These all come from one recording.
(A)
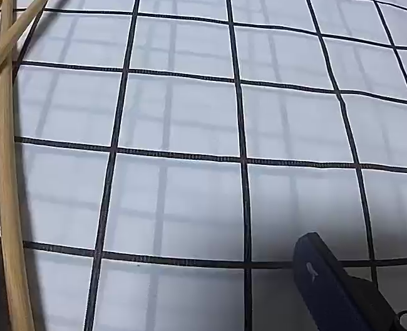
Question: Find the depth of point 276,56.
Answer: approx. 16.9 cm

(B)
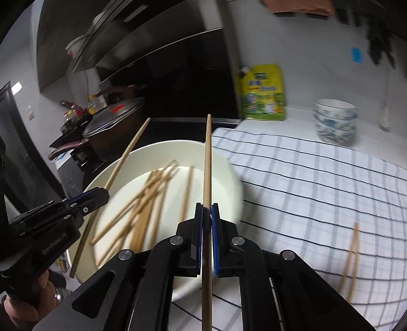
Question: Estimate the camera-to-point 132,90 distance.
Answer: approx. 37.5 cm

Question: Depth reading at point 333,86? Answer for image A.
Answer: approx. 16.5 cm

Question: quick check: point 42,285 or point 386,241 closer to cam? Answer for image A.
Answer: point 42,285

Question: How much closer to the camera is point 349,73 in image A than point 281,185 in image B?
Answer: 9.2 cm

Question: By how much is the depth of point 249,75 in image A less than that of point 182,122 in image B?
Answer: 43.3 cm

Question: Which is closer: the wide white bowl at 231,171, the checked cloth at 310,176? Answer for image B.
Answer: the wide white bowl

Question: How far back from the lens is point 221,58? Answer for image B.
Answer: approx. 37.2 cm

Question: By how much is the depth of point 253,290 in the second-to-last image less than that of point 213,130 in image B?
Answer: 37.0 cm

